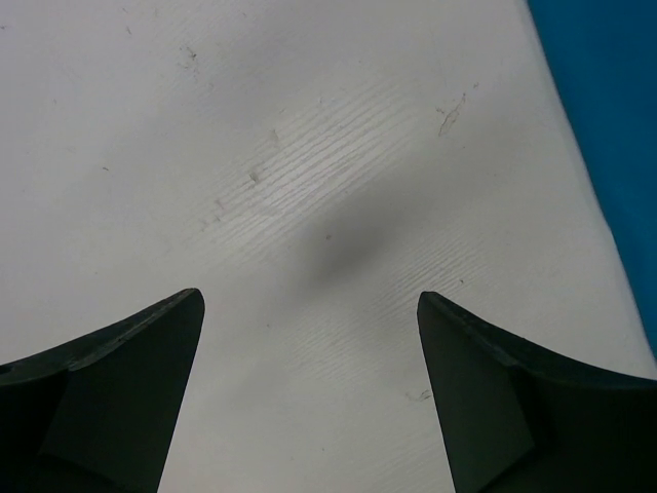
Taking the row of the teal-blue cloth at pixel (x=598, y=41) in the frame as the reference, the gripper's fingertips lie below it.
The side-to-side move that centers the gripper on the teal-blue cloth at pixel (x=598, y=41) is 16.6 cm right.
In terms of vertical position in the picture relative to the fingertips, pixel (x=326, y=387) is further down.
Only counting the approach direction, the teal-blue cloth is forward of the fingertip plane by 16.2 cm.
